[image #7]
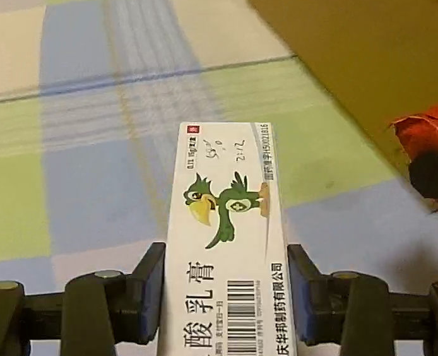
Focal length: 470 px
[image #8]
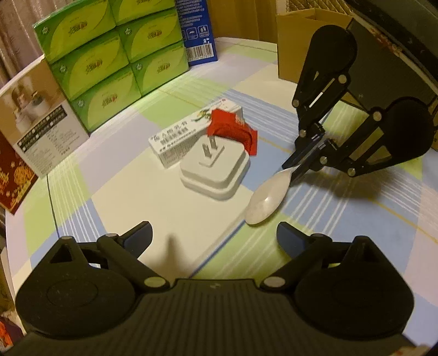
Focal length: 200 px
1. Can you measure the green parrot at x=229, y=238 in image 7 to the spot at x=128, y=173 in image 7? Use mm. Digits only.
183
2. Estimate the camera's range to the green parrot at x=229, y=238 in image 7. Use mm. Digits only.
144
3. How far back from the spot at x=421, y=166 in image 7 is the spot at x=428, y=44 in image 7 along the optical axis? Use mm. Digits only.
82
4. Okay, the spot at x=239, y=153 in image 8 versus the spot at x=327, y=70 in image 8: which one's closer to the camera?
spot at x=327, y=70 in image 8
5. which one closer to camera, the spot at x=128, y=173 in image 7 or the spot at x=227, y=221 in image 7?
spot at x=227, y=221 in image 7
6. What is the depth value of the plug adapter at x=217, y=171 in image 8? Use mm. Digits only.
194
